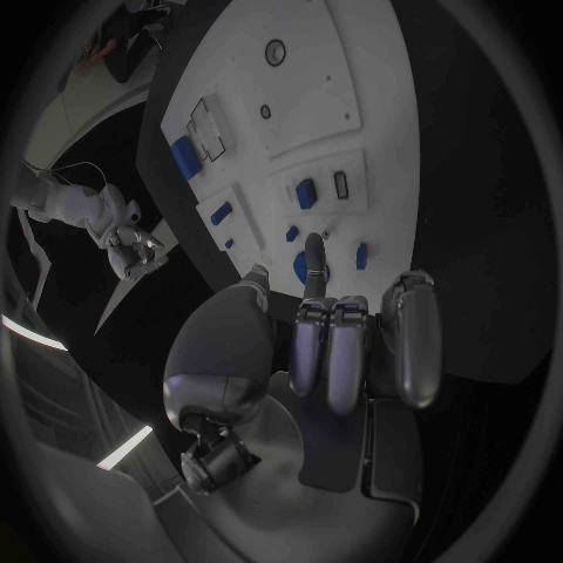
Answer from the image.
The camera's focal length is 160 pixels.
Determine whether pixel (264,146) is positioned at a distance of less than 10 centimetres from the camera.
no
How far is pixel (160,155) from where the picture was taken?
roughly 28.4 centimetres
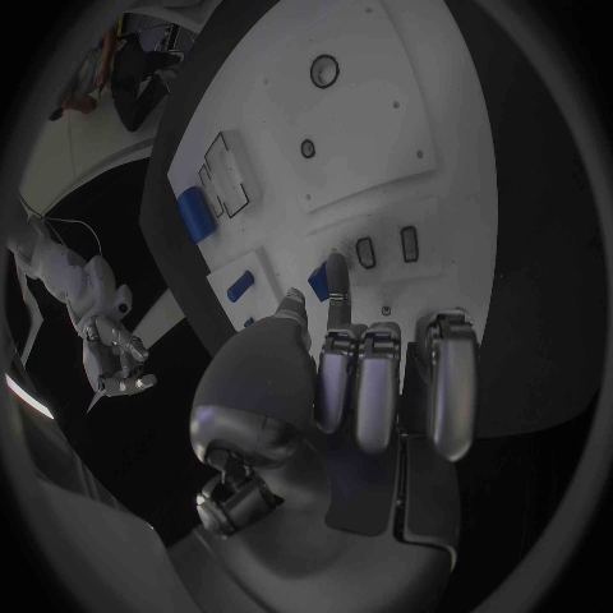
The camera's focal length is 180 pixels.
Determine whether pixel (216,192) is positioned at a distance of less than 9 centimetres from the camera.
no
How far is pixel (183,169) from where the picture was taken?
roughly 18.7 centimetres
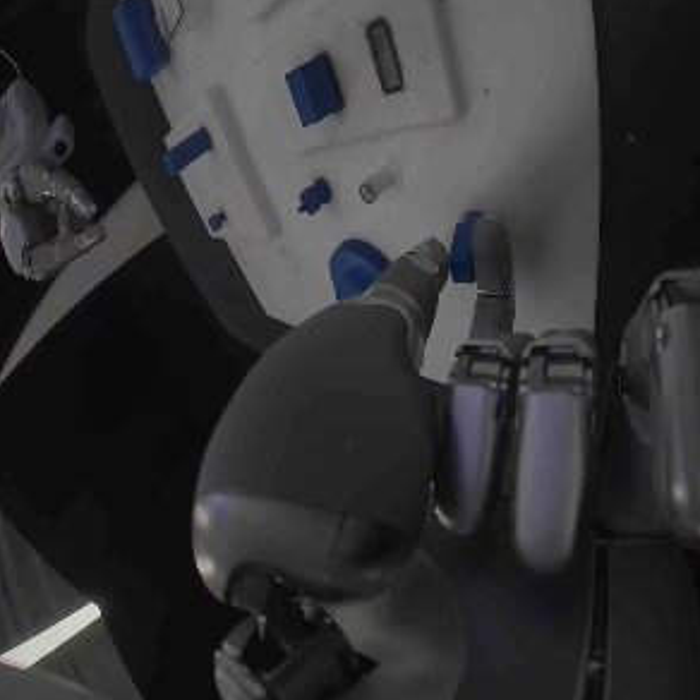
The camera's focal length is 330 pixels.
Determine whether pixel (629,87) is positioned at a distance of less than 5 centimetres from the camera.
no
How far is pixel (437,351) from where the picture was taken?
roughly 21.9 centimetres
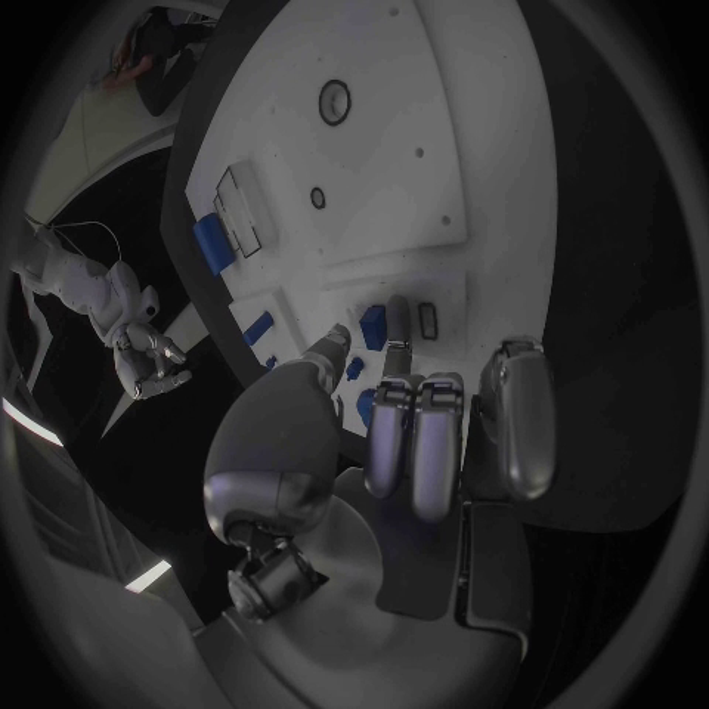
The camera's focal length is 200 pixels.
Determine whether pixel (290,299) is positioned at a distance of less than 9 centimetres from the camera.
no
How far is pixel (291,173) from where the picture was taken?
roughly 11.6 centimetres
